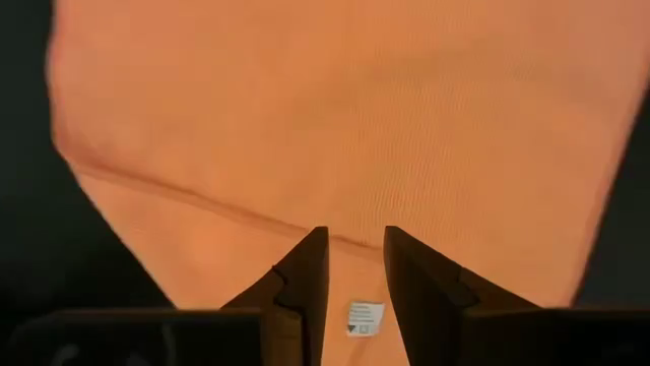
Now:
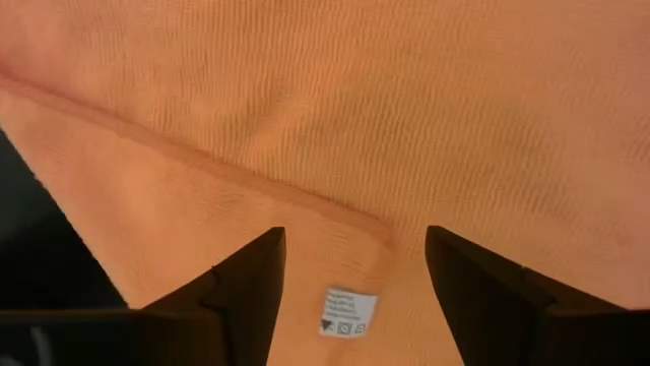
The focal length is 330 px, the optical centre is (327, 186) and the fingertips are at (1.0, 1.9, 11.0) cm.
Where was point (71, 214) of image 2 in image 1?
[148, 264]
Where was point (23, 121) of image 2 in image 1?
[115, 202]
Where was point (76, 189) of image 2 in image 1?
[154, 248]
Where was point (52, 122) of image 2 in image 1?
[136, 200]
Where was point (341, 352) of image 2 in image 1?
[363, 347]
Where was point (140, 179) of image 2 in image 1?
[206, 236]
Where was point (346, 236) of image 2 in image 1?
[361, 265]
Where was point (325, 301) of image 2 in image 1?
[349, 311]
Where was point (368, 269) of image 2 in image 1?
[377, 286]
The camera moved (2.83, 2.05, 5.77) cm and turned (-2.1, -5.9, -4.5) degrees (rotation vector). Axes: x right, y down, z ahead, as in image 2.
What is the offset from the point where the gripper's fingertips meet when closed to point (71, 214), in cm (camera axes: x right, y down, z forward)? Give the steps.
Match in image 1: (148, 264)
Lens distortion: small
Corrected for the turn = (148, 264) rotated by (2.1, 5.9, 4.5) degrees = (186, 236)
Disparity in x = 186 − 71 = 115 px
Pixels from centre = 186 − 327 = -141 px
Depth = (focal length × move right − pixels from centre × move ahead) ÷ disparity = (330 × 2.83 − (-141) × 5.77) ÷ 115 = (933.9 − (-813.57)) ÷ 115 = 1747.47 ÷ 115 = 15.2 cm
Right of the camera ≈ -12.0 cm
Down from the camera ≈ 1.3 cm
Offset = (right, down, depth) − fingertips = (-12.0, 1.3, 15.2) − (1.0, 1.9, 11.0) = (-13.0, -0.6, 4.2) cm
If I closed now, would that point be between the fingertips? no
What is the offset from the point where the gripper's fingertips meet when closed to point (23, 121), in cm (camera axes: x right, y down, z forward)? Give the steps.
Match in image 1: (115, 202)
Lens distortion: small
Corrected for the turn = (115, 202) rotated by (2.1, 5.9, 4.5) degrees = (160, 175)
Disparity in x = 160 − 23 = 137 px
Pixels from centre = 160 − 327 = -167 px
Depth = (focal length × move right − pixels from centre × move ahead) ÷ disparity = (330 × 2.83 − (-167) × 5.77) ÷ 137 = (933.9 − (-963.59)) ÷ 137 = 1897.49 ÷ 137 = 13.9 cm
Right of the camera ≈ -13.0 cm
Down from the camera ≈ -2.8 cm
Offset = (right, down, depth) − fingertips = (-13.0, -2.8, 13.9) − (1.0, 1.9, 11.0) = (-14.0, -4.7, 2.9) cm
If I closed now, would that point be between the fingertips? no
